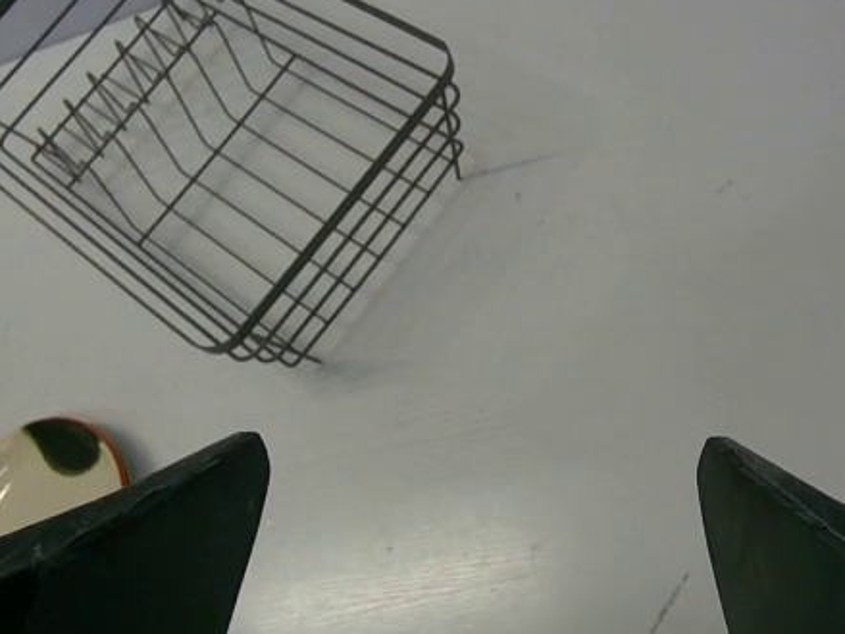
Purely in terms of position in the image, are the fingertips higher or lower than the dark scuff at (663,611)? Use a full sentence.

In the image, the fingertips appear higher than the dark scuff at (663,611).

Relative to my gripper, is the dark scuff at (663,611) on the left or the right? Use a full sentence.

From the hand's current position, the dark scuff at (663,611) is to the right.

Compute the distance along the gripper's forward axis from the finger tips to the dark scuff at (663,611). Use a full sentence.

In the gripper's forward direction, the gap from the tips to the dark scuff at (663,611) measures 9.2 cm.

